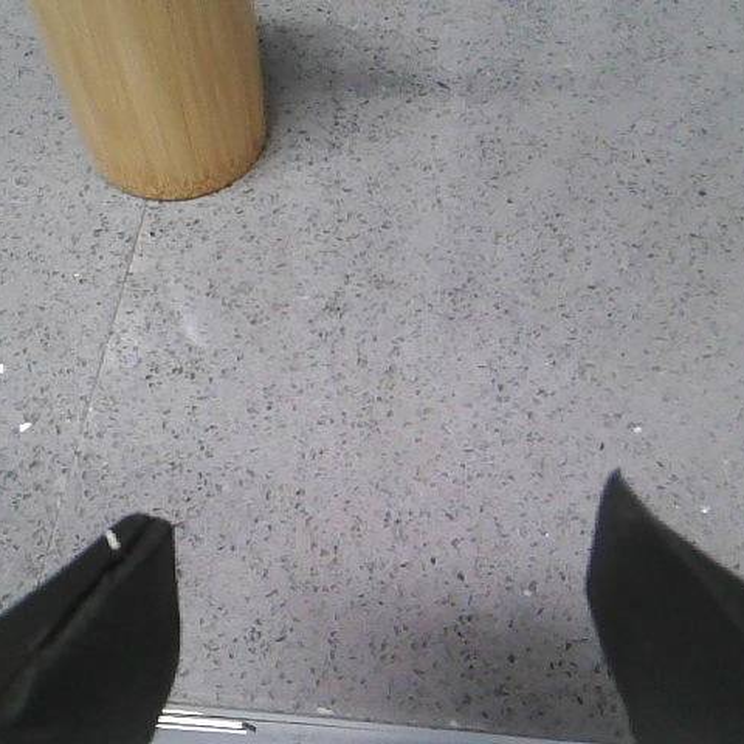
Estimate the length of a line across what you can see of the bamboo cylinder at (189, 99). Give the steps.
Actual span: about 7.7 cm
Endpoints: (67, 99), (264, 99)
Span in the image = 264 - 67 = 197 px
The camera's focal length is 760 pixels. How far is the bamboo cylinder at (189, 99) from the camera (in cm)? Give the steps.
Depth = focal length * actual span / span in the image = 760 * 7.7 / 197 = 29.7 cm
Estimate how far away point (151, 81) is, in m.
0.275
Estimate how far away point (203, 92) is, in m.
0.287
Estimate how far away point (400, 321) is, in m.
0.301
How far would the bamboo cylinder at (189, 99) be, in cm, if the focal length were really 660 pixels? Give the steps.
Depth = focal length * actual span / span in the image = 660 * 7.7 / 197 = 25.8 cm
